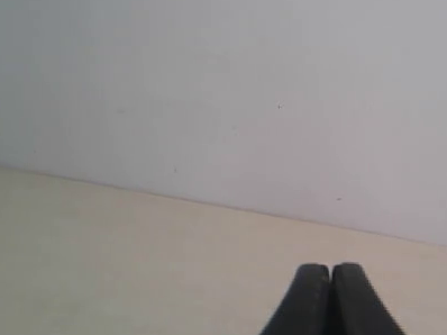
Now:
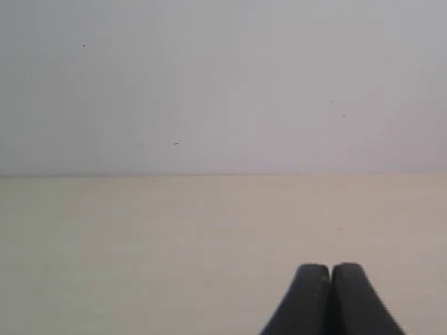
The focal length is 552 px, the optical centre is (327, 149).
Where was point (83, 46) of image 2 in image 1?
[278, 109]
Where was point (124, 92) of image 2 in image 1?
[303, 150]
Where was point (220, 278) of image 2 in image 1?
out of view
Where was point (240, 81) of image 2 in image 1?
[404, 155]
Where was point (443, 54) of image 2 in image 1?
out of view
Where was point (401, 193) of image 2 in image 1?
out of view
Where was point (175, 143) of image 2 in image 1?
[338, 199]
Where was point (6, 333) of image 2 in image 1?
out of view
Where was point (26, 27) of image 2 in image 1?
[237, 88]
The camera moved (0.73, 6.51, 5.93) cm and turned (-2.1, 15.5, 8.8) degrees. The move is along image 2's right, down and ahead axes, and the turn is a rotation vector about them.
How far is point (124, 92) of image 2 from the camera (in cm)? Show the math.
Match in image 1: (303, 150)
Lens distortion: small
Without the rotation = (303, 150) rotated by (2.1, -15.5, -8.8) degrees = (147, 145)
Shift in y = 145 - 92 = 53 px
Pixels from centre = 145 - 149 = -4 px
Depth = (focal length * move down - pixels from centre * move ahead) / shift = (552 * 6.51 - (-4) * 5.93) / 53 = (3593.52 - (-23.72)) / 53 = 3617.24 / 53 = 68.2 cm
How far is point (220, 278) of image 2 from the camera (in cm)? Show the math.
Match in image 1: out of view, so can't triangulate
Depth ≈ 51.4 cm
